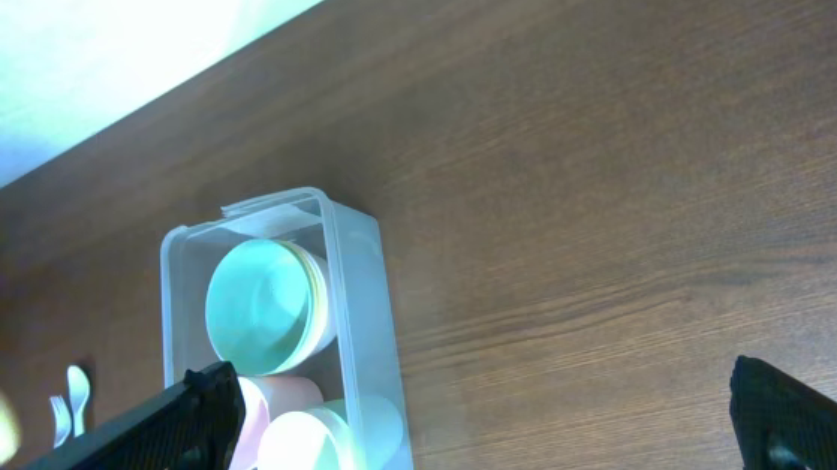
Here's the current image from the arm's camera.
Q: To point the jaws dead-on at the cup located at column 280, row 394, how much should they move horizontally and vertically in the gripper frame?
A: 16.3 cm to the left and 23.5 cm down should do it.
